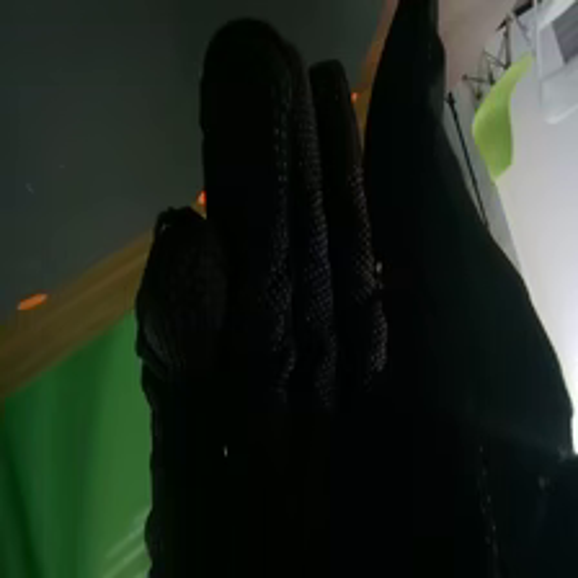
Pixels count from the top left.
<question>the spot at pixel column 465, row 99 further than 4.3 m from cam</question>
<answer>no</answer>
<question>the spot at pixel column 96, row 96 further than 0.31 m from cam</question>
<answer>no</answer>
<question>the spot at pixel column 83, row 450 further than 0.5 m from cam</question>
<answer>yes</answer>
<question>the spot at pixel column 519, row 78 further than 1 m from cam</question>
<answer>yes</answer>
